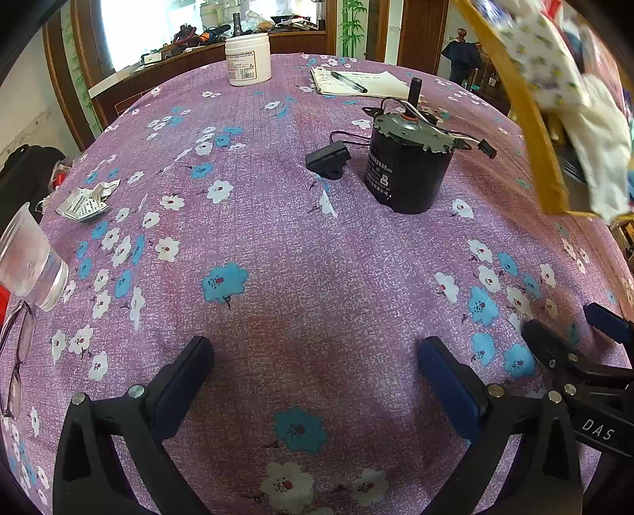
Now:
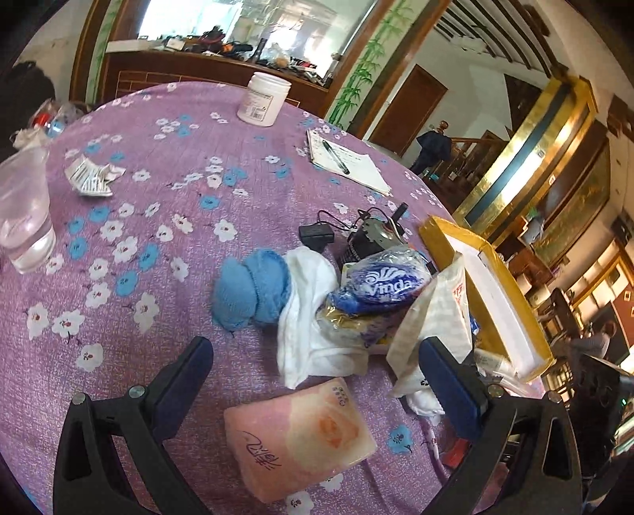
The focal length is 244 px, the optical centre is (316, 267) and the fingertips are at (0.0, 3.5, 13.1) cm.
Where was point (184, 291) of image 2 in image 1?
[174, 271]
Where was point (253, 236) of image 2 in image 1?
[252, 184]
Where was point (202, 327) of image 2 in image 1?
[194, 307]
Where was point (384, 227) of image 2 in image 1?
[406, 118]
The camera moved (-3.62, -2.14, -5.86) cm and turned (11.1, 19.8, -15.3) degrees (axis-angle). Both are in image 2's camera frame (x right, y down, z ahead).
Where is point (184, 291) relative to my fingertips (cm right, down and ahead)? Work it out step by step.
Match in image 1: (174, 271)
Lens distortion: large, but it has little effect on this depth
Without the rotation = (174, 271) rotated by (-11.1, -19.8, 15.3) degrees = (23, 263)
Shift in x = 23 − 184 = -161 px
Pixels from centre = 23 − 316 = -293 px
Depth = (focal length × move right − pixels from centre × move ahead) / shift = (244 × (-3.62) − (-293) × (-5.86)) / (-161) = (-883.28 − 1716.98) / (-161) = -2600.26 / (-161) = 16.2 cm
Right of the camera ≈ -9.8 cm
Down from the camera ≈ 1.8 cm
Offset = (right, down, depth) − fingertips = (-9.8, 1.8, 16.2) − (0.0, 3.5, 13.1) = (-9.8, -1.7, 3.1) cm
Between the fingers? no
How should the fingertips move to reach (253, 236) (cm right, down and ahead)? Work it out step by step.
Match in image 1: (252, 184)
Lens distortion: small
Without the rotation = (252, 184) rotated by (-11.1, -19.8, 15.3) degrees = (178, 199)
Shift in x = 178 − 253 = -75 px
Pixels from centre = 178 − 316 = -138 px
Depth = (focal length × move right − pixels from centre × move ahead) / shift = (244 × (-3.62) − (-138) × (-5.86)) / (-75) = (-883.28 − 808.68) / (-75) = -1691.96 / (-75) = 22.6 cm
Right of the camera = (x − centre x) × depth / focal length = (253 − 316) × 22.6 / 244 = -5.8 cm
Down from the camera = (y − centre y) × depth / focal length = (236 − 267) × 22.6 / 244 = -2.9 cm
Offset = (right, down, depth) − fingertips = (-5.8, -2.9, 22.6) − (0.0, 3.5, 13.1) = (-5.8, -6.4, 9.5) cm
Between the fingers? no
